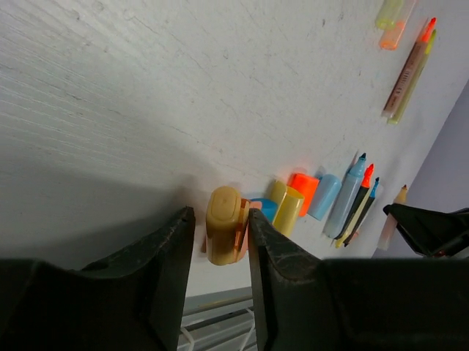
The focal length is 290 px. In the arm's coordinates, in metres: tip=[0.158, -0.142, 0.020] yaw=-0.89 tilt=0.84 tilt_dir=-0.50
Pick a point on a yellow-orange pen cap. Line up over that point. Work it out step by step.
Yellow-orange pen cap: pixel (223, 223)
Where the gripper would land: (218, 210)
Error right in the image ~ -0.003 m
Error up in the image ~ -0.003 m
Image right, in the arm's axes = (cos(yaw), sin(yaw)) = (cos(-0.89), sin(-0.89)) = (0.629, -0.777)
Image up, in the arm's axes = (-sin(yaw), cos(yaw)) = (0.777, 0.629)
Move = error right * image right + error up * image up = -0.003 * (0.629, -0.777) + (-0.003) * (0.777, 0.629) = (-0.004, 0.000) m
Target = tip + move = (0.158, -0.142) + (-0.004, 0.000) = (0.154, -0.142) m
Distance to move = sqrt((-0.004)**2 + 0.000**2) = 0.004 m
Lined up already (within 0.02 m)? 0.004 < 0.02, so yes
